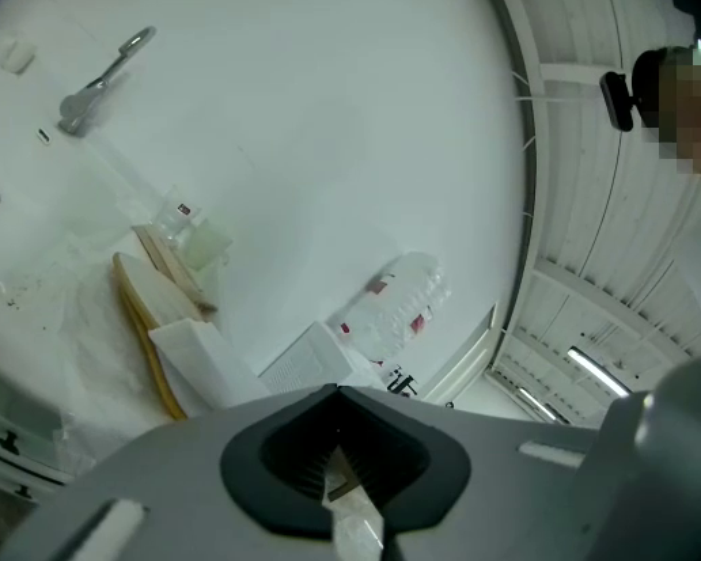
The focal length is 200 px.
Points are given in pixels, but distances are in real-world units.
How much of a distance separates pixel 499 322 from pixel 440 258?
288.8 cm

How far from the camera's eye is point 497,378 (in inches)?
169.19

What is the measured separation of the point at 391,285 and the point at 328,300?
0.24 metres

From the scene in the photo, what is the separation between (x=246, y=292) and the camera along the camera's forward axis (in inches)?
22.64

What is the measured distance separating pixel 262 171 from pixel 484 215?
126.6 cm

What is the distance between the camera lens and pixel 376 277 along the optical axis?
0.85 metres

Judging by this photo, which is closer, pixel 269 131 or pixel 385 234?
pixel 269 131

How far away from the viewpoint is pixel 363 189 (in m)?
0.64

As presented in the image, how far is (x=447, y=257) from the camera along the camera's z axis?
1.10 m

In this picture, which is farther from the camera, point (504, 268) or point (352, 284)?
point (504, 268)

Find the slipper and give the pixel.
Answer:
(173, 342)

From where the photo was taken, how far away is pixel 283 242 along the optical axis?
1.887 feet

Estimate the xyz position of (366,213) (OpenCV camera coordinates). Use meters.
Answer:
(0.055, -0.229, 0.688)

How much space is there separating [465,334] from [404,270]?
5.564 ft

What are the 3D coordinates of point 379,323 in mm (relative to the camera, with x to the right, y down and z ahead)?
(99, 146, 678)

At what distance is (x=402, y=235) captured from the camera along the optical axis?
0.83 metres

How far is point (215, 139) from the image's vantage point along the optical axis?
1.203 ft

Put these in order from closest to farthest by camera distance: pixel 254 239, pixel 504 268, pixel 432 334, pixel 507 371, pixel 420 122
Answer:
1. pixel 254 239
2. pixel 420 122
3. pixel 432 334
4. pixel 504 268
5. pixel 507 371
